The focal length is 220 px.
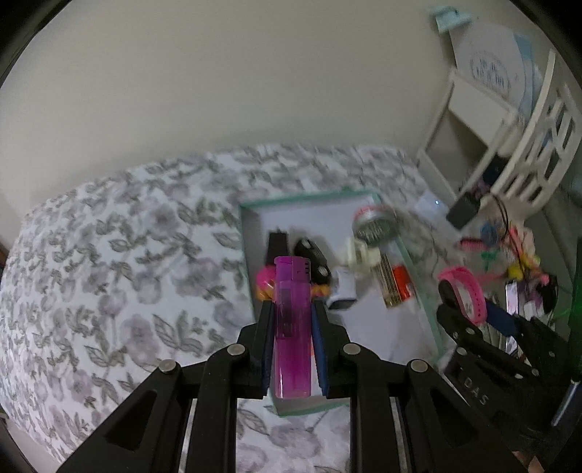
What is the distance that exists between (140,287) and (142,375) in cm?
13.1

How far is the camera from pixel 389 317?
27.8 centimetres

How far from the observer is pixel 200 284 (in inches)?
11.46

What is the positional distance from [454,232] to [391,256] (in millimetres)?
157

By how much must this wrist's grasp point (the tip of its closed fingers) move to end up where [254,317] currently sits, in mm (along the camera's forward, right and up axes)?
(139, -44, -49)

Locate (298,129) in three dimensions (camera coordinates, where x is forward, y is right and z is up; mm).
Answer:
(447, 19, 269)

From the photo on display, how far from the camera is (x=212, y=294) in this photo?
0.285 metres

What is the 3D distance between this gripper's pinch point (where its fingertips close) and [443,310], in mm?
127

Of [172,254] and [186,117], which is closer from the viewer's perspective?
[172,254]

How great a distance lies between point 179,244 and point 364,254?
277 millimetres

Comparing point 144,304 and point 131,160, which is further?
point 131,160

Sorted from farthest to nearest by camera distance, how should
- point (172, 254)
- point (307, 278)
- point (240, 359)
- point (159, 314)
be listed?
point (172, 254) > point (159, 314) > point (307, 278) > point (240, 359)

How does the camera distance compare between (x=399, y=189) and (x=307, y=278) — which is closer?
(x=307, y=278)

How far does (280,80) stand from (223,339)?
460 mm

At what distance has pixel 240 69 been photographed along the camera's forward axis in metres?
0.317

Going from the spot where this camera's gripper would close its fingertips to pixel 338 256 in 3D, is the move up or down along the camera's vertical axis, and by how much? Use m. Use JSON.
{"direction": "up", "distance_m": 0.025}

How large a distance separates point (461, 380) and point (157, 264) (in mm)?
376

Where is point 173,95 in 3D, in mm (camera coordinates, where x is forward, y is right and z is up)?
(326, -235, 313)

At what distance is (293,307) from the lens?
111 mm

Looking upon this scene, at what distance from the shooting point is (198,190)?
379 mm

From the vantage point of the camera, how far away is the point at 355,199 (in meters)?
0.372

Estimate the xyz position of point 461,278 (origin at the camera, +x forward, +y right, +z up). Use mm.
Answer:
(164, 160, -26)

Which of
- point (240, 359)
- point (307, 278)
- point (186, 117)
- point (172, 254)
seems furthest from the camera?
point (186, 117)

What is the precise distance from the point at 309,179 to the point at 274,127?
0.512ft

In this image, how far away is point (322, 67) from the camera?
331 mm

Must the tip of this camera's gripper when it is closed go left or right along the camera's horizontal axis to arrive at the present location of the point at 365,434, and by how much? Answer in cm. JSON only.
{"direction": "right", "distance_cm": 1.9}

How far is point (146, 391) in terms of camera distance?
1.92 inches
